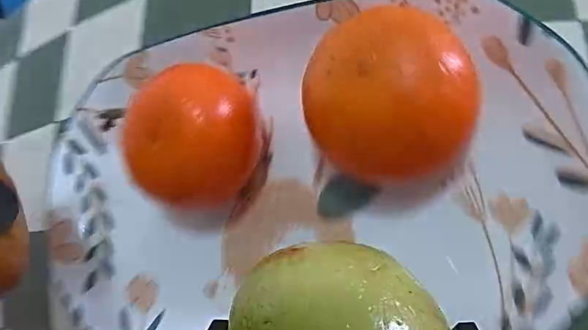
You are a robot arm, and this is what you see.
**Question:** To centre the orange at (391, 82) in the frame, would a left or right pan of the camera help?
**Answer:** right

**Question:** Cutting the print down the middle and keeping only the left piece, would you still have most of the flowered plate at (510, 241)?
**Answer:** no

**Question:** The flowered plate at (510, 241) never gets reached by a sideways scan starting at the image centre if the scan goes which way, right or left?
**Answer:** left

